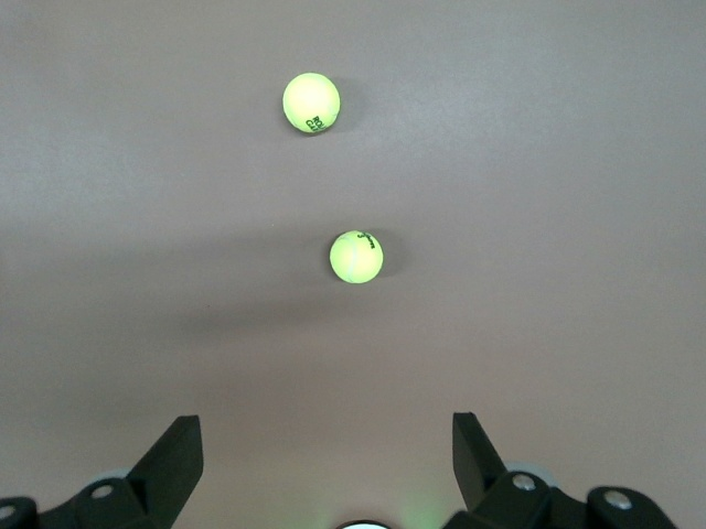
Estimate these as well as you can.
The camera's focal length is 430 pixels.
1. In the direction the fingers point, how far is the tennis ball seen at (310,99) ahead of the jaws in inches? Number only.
13.4
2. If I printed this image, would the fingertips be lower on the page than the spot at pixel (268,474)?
no
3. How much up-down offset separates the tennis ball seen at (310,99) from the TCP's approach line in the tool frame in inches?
up by 8.2
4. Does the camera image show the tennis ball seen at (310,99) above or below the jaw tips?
above
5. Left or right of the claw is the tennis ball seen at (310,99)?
left
